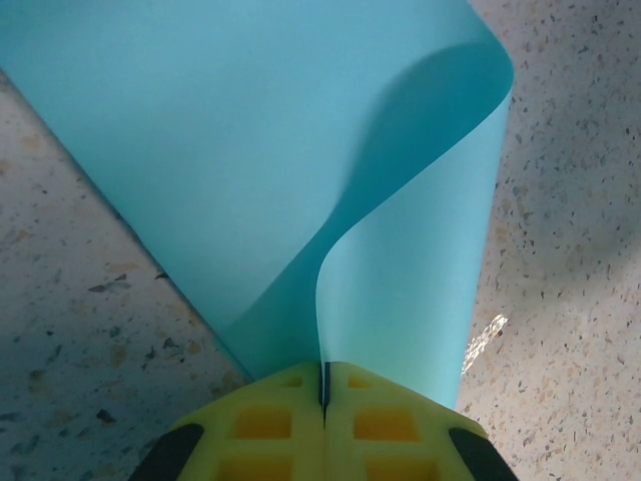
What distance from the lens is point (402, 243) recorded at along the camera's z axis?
9.5 centimetres

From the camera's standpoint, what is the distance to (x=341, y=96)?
89mm

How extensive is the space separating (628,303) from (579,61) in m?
0.096

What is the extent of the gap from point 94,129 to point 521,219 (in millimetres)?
117

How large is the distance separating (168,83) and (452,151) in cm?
6.8

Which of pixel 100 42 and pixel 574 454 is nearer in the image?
pixel 100 42

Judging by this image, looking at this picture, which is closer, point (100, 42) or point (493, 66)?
point (100, 42)

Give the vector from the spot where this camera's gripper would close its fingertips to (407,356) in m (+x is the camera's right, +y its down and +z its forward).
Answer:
(0.021, -0.005, 0.007)

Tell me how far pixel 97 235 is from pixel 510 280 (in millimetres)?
114

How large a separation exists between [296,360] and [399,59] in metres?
0.076

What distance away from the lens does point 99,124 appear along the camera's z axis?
0.232 feet

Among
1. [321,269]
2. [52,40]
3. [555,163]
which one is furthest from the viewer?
[555,163]

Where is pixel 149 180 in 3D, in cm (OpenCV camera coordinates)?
(-3.3, -1.1, 7.5)

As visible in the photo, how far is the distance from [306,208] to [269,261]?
1.4 centimetres

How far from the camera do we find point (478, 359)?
120 mm

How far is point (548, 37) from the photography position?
0.120m

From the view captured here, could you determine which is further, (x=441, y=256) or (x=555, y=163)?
(x=555, y=163)

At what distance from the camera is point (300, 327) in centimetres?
8.9

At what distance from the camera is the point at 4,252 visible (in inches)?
2.62

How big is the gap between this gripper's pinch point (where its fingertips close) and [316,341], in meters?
0.011

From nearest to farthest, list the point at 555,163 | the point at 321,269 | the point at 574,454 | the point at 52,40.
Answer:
the point at 52,40 → the point at 321,269 → the point at 555,163 → the point at 574,454

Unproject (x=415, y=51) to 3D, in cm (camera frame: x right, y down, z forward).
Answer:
(2.3, -4.7, 9.6)

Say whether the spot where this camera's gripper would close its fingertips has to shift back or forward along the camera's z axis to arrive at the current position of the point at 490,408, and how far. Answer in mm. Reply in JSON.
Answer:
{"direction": "forward", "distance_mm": 31}

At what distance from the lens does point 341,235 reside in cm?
9.0

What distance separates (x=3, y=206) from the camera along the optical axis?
6.6 centimetres

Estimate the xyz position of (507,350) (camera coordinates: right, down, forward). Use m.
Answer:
(0.060, 0.036, 0.125)

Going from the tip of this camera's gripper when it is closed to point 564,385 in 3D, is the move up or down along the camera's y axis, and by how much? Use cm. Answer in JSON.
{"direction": "down", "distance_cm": 1.9}
